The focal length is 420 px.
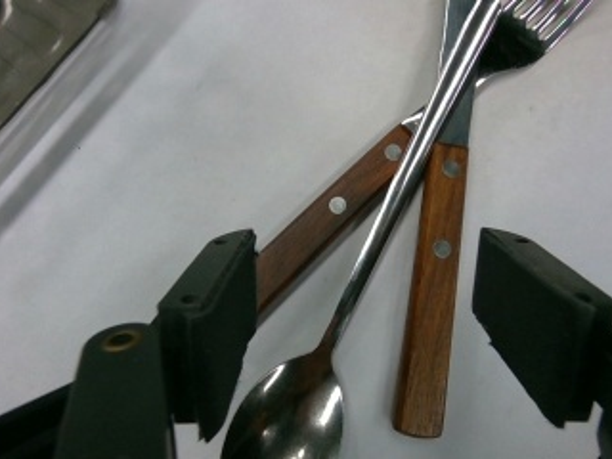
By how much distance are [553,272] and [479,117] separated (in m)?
0.09

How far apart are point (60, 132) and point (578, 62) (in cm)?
19.9

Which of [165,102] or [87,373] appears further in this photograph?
[165,102]

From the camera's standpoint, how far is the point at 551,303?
0.07m

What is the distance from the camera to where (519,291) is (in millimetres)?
81

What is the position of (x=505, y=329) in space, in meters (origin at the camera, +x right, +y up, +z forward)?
(0.043, -0.022, 0.087)

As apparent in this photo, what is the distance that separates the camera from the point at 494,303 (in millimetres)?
91

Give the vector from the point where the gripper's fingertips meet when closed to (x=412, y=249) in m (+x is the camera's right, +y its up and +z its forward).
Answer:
(0.021, 0.000, 0.034)

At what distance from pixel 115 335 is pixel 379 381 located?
99 mm

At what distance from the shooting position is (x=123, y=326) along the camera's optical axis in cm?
6.9

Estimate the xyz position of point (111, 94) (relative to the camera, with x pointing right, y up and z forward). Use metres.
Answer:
(-0.073, 0.051, 0.162)

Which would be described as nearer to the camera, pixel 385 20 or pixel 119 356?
pixel 119 356

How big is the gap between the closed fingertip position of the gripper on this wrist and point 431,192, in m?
0.04

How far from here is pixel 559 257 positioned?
14.3cm

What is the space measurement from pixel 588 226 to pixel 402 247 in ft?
0.22

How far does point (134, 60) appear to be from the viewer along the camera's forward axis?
164 millimetres

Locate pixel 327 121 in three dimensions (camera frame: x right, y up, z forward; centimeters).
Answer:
(0.9, 4.0, 15.5)

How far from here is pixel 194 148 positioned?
0.16 metres

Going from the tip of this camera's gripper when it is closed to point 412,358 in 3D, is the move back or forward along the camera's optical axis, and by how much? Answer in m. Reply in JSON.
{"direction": "forward", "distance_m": 0.020}

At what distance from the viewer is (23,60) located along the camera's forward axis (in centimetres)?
14.9

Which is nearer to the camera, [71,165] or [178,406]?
[178,406]

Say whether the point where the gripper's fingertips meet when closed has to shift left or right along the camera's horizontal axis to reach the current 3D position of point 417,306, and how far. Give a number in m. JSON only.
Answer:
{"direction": "right", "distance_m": 0.020}

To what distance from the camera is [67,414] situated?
5.2 centimetres

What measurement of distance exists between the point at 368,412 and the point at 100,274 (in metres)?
0.11

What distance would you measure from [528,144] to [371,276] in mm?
77
